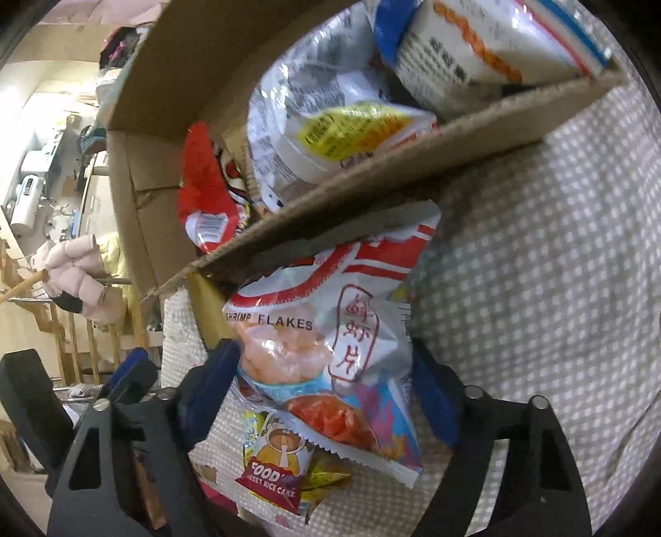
### Which is nearest the camera out of pixel (379, 281) and pixel (448, 416)?
It looks like pixel (448, 416) is nearer.

### Work out how far pixel (247, 195) is from the camera's viewpoint.
Around 159 millimetres.

### Does the camera see pixel (163, 395) from a shorter distance than pixel (269, 163)? True or false?
true

### quick check: pixel (530, 184) or pixel (316, 491) closer to cam?
Pixel (530, 184) is closer.

